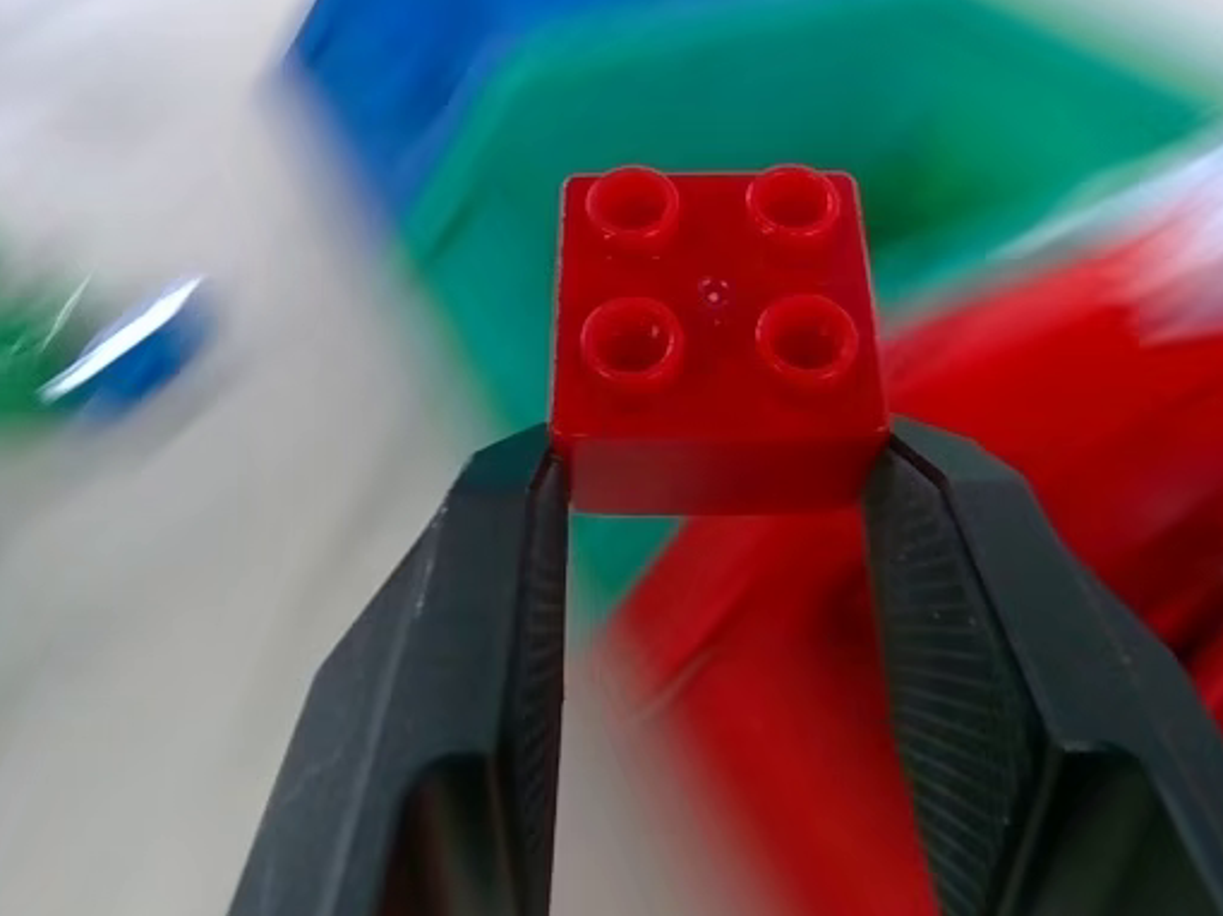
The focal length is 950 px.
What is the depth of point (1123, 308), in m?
0.153
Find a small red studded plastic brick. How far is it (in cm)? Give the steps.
Position in the image: (720, 339)
Edge pixels: (719, 173), (719, 514)
Apparent span = 514 - 173 = 341 px
Actual span ~ 3.6 cm
Depth = focal length * actual span / apparent span = 950 * 3.6 / 341 = 10.0 cm
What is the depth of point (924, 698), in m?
0.075
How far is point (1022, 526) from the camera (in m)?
0.071
